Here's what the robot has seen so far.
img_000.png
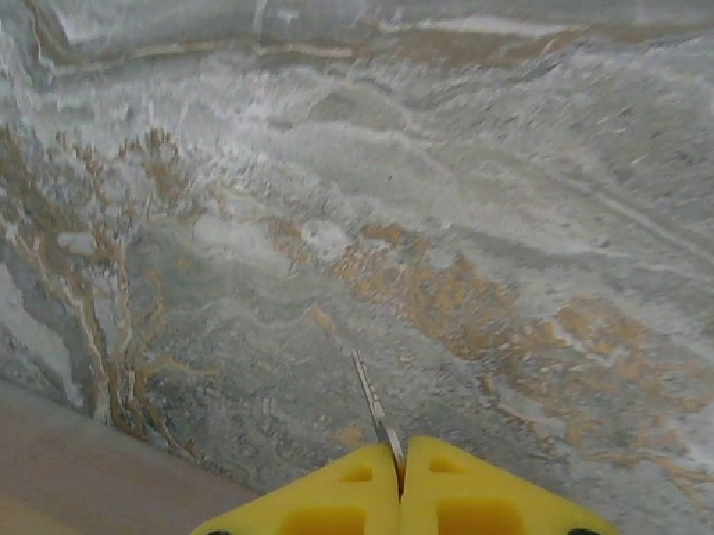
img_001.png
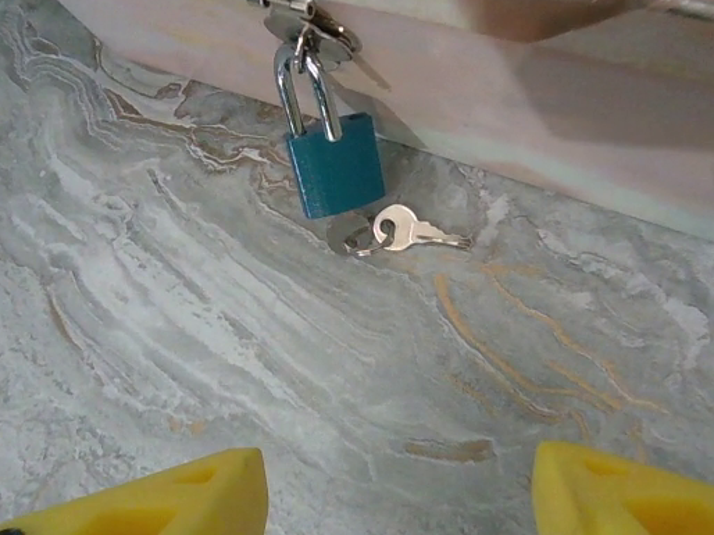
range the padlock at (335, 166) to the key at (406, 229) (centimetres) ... 3.2
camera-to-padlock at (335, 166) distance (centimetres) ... 14.9
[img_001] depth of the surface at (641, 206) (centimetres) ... 14.1
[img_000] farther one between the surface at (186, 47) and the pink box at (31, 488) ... surface at (186, 47)
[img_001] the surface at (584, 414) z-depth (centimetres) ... 14.2
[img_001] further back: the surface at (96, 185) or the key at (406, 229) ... surface at (96, 185)
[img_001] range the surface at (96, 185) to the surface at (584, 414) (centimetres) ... 18.0
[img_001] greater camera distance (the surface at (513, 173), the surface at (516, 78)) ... surface at (513, 173)
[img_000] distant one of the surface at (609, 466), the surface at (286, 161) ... surface at (286, 161)
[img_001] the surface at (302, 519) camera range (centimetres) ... 15.4
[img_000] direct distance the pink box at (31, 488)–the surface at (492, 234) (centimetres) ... 15.0
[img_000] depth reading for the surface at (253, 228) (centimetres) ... 19.2
